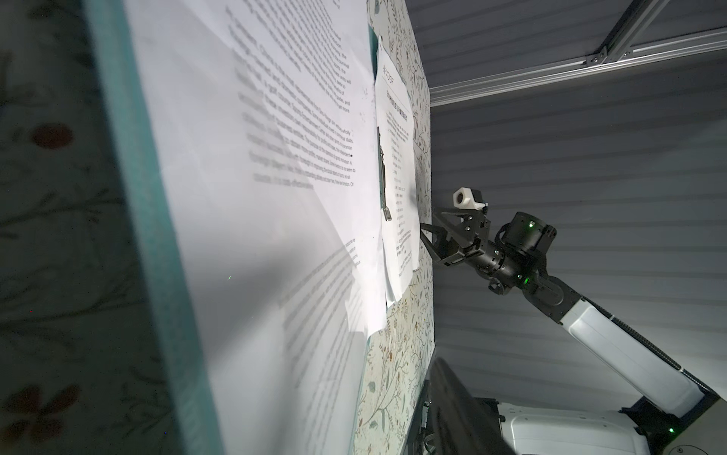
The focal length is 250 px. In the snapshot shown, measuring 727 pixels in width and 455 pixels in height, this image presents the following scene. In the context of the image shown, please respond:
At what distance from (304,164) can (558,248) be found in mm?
787

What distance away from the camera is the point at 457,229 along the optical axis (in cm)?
42.7

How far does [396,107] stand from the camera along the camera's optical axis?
0.371m

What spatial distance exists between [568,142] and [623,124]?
0.119 metres

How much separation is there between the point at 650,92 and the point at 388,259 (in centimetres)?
82.7

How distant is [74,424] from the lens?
67 millimetres

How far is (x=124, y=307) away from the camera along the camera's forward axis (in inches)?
3.04

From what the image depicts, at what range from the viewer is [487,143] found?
769 mm

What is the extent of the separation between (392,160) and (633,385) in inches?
18.77

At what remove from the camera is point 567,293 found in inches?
16.30

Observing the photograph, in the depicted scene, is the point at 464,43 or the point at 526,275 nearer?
the point at 526,275

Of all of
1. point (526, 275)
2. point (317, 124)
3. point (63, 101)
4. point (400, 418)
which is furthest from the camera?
point (526, 275)

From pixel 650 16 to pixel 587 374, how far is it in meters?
0.765

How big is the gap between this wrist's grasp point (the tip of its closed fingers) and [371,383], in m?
0.211

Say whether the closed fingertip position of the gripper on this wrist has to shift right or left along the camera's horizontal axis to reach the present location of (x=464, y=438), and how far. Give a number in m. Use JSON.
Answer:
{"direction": "right", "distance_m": 0.026}

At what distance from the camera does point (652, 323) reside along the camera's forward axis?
61.2 cm

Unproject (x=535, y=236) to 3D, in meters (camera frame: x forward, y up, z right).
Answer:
(0.443, -0.013, 0.298)

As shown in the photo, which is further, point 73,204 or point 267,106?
point 267,106

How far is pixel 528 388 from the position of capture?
705 mm

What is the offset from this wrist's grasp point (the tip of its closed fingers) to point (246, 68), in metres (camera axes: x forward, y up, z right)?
(0.009, 0.111, -0.047)

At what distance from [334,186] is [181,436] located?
0.458ft

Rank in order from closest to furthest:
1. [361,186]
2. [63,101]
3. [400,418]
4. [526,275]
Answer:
[63,101] → [361,186] → [400,418] → [526,275]

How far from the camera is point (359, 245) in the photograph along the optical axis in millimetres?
221

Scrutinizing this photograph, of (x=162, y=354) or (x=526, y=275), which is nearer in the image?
(x=162, y=354)

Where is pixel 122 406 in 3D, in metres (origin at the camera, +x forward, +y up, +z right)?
(0.076, -0.050, -0.073)

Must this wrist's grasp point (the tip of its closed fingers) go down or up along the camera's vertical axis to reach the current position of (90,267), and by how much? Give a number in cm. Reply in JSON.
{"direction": "up", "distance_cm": 4.1}

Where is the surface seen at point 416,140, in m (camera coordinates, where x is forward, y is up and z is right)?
(0.548, 0.174, 0.112)
